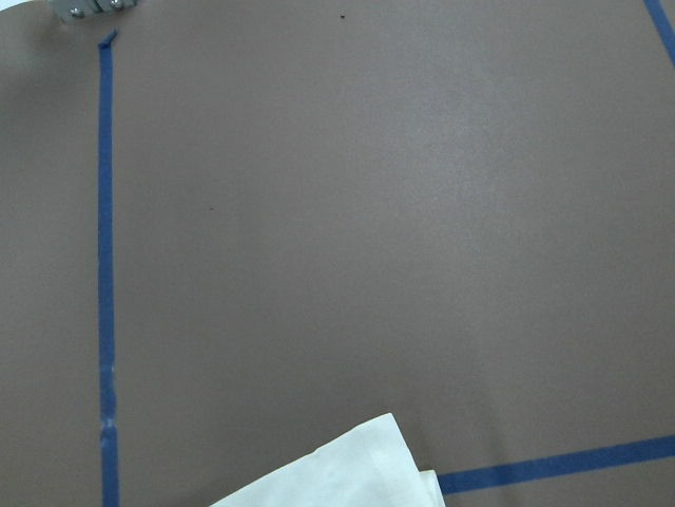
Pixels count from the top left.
What's the camera depth reading for point (253, 90) in centimetres? Format: JSON
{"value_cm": 35.4}
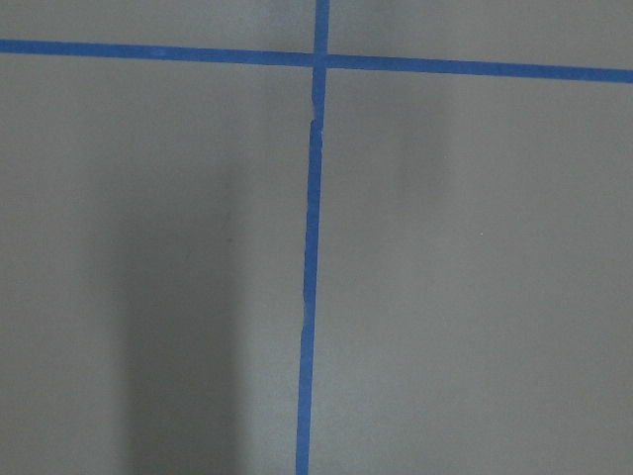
What's the camera depth reading for point (179, 340) in centimetres? Format: JSON
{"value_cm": 35.1}
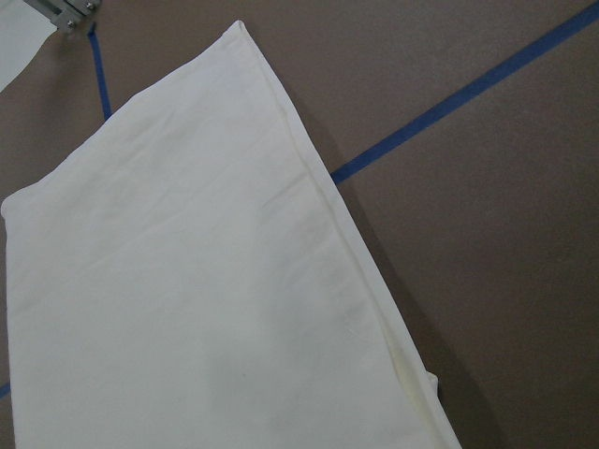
What's the camera depth reading for point (408, 325) in centimetres? Format: JSON
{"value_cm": 23.7}
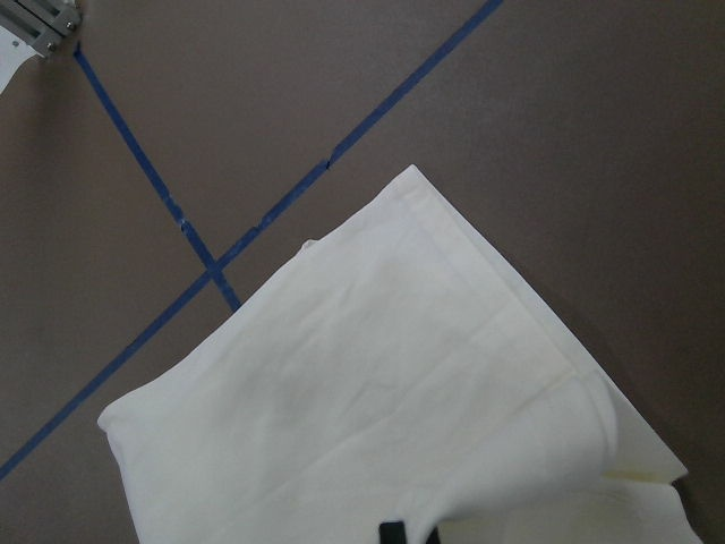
What's the camera depth reading for point (632, 464) in centimetres? Format: JSON
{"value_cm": 28.2}
